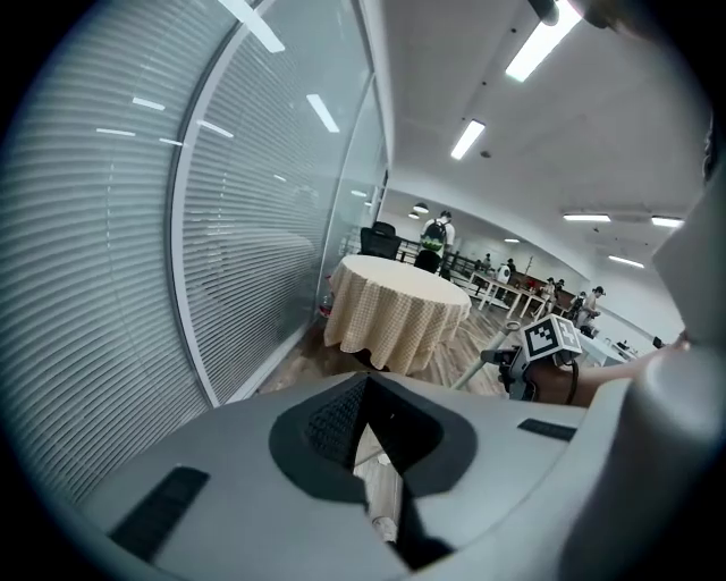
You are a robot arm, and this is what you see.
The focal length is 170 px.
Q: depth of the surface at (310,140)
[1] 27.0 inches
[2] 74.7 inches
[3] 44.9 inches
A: [1] 27.0 inches
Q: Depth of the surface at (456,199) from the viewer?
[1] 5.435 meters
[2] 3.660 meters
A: [2] 3.660 meters
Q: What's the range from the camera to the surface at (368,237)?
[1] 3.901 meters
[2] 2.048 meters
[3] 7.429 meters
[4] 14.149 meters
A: [2] 2.048 meters
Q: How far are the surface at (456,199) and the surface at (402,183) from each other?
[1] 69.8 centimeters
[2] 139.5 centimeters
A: [2] 139.5 centimeters
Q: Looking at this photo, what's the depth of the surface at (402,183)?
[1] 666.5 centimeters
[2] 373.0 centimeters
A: [2] 373.0 centimeters
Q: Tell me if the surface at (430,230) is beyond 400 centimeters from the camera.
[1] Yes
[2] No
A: [2] No
